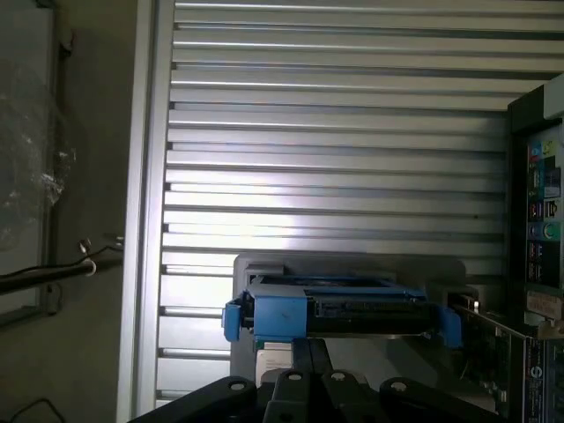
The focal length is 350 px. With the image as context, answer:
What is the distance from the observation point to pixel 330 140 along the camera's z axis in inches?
13.14

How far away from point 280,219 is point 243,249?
1.79 inches

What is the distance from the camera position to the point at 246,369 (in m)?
0.317

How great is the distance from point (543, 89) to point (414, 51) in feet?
0.381

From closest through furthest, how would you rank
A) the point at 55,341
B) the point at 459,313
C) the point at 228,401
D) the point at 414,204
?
1. the point at 228,401
2. the point at 459,313
3. the point at 414,204
4. the point at 55,341

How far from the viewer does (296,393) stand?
9.6cm

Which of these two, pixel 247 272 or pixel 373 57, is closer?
pixel 247 272

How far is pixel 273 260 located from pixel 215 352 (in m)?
0.104

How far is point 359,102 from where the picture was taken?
0.335 meters

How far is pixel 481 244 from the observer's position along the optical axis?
326 millimetres

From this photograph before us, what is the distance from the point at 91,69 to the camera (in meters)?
1.199

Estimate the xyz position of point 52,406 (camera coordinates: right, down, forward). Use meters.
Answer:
(-0.771, 0.644, 1.155)

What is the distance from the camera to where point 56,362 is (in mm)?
1164

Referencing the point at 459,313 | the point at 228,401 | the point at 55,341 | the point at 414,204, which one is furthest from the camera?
the point at 55,341

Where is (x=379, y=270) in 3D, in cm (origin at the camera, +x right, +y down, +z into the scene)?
(9.1, 5.1, 32.2)

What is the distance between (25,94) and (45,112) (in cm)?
7.2

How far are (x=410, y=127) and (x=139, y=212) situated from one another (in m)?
0.274

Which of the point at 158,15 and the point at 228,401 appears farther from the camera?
the point at 158,15

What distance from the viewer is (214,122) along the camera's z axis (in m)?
0.339

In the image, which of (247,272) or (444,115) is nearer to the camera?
(247,272)

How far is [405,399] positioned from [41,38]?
1497mm

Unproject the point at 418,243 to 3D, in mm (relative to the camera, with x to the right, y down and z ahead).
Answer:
(129, 27, 327)

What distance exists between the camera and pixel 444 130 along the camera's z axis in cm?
33.1
